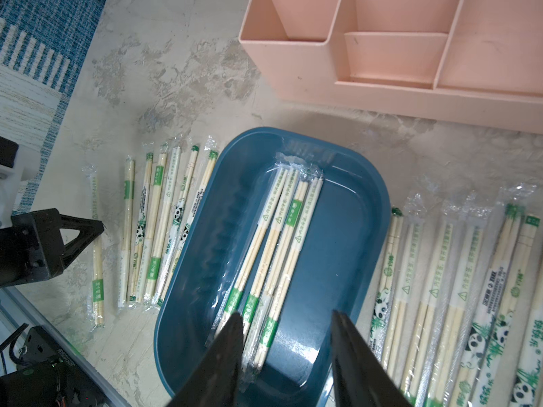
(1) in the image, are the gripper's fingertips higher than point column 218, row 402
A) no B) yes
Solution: B)
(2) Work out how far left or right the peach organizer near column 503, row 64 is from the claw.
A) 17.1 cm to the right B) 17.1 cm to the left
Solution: A)
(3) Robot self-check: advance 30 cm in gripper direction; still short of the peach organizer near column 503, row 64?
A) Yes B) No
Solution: B)
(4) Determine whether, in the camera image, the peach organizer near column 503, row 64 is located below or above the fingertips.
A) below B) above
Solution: B)
